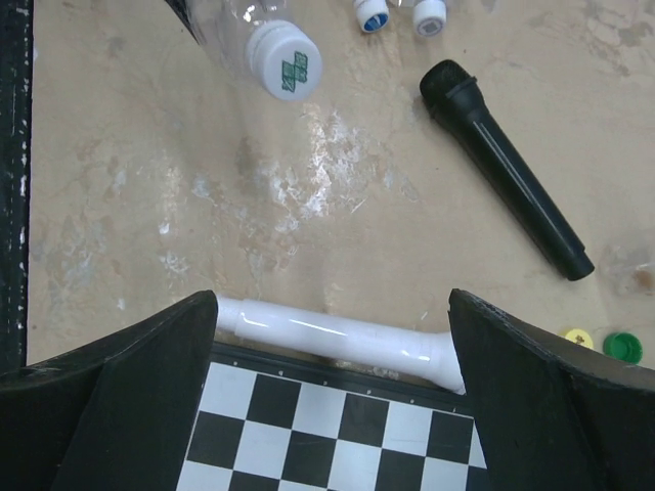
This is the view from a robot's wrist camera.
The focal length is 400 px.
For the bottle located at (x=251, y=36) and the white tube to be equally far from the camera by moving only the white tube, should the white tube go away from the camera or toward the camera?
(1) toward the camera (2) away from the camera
(1) toward the camera
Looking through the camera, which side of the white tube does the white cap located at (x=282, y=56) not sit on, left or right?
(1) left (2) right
(2) right
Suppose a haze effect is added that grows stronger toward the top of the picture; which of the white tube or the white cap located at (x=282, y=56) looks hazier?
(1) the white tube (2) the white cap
(2) the white cap
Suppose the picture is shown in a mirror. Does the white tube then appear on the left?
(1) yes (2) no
(1) yes
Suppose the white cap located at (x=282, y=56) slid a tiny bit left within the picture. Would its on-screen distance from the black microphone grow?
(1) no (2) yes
(2) yes
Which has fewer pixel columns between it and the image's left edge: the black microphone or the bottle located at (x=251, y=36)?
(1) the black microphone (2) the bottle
(2) the bottle
